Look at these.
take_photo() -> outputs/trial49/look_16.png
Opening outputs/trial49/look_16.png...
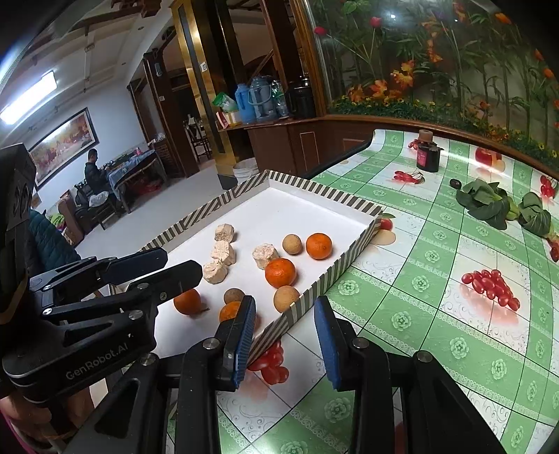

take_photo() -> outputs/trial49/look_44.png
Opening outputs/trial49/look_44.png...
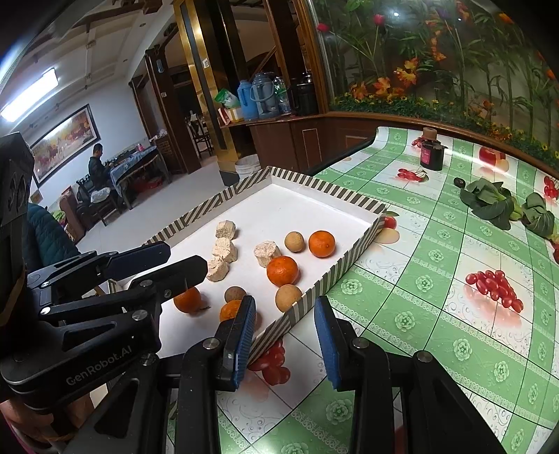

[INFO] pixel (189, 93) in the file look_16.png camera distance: 326 cm
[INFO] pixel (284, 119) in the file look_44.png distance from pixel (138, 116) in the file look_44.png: 402 cm
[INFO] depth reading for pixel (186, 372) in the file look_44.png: 6 cm
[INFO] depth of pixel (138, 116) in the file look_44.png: 316 cm
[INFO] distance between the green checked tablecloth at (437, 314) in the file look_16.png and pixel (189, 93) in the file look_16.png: 492 cm
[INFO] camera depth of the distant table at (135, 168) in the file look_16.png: 283 cm
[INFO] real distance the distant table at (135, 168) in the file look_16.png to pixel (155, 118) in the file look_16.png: 136 cm
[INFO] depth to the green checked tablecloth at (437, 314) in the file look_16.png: 17 cm
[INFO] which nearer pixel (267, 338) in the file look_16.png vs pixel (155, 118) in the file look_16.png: pixel (267, 338) in the file look_16.png
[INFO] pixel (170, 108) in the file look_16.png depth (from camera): 266 cm
